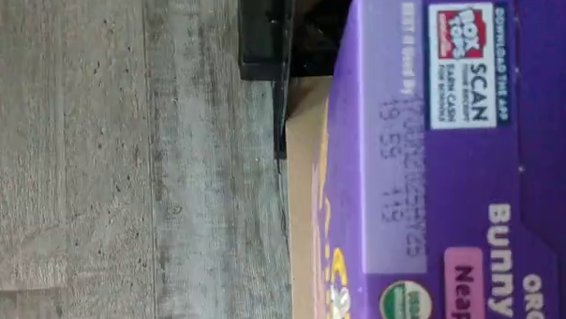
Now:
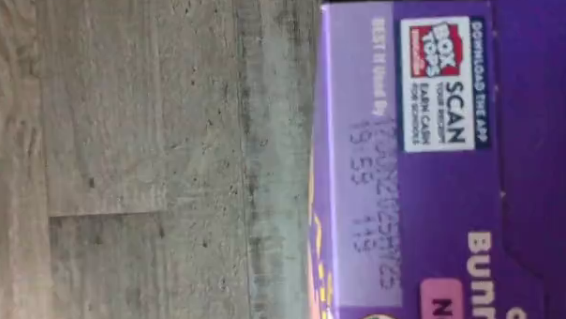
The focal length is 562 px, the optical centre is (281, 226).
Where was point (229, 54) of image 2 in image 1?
[140, 116]
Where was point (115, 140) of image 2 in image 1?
[12, 208]
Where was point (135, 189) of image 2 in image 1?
[32, 262]
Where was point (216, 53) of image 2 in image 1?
[127, 114]
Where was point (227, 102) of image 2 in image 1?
[137, 167]
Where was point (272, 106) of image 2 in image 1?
[187, 171]
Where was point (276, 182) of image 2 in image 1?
[191, 254]
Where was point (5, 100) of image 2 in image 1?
out of view
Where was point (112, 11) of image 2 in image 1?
[16, 72]
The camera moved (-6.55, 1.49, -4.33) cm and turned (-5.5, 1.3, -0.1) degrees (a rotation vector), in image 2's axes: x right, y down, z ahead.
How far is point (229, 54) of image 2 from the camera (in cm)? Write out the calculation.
In image 1: (140, 116)
Lens distortion: small
With the camera's turn undone = (140, 116) rotated by (5.5, -1.3, 0.1) degrees = (123, 58)
Disparity in x = 123 − 229 = -106 px
Pixels from centre = 123 − 281 = -158 px
Depth = (focal length × move right − pixels from centre × move ahead) / disparity = (562 × (-6.55) − (-158) × (-4.33)) / (-106) = (-3681.1 − 684.14) / (-106) = -4365.24 / (-106) = 41.2 cm
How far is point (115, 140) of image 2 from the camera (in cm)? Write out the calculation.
In image 1: (12, 208)
Lens distortion: small
With the camera's turn undone = (12, 208) rotated by (5.5, -1.3, 0.1) degrees = (-6, 153)
Disparity in x = -6 − 115 = -121 px
Pixels from centre = -6 − 281 = -287 px
Depth = (focal length × move right − pixels from centre × move ahead) / disparity = (562 × (-6.55) − (-287) × (-4.33)) / (-121) = (-3681.1 − 1242.71) / (-121) = -4923.81 / (-121) = 40.7 cm
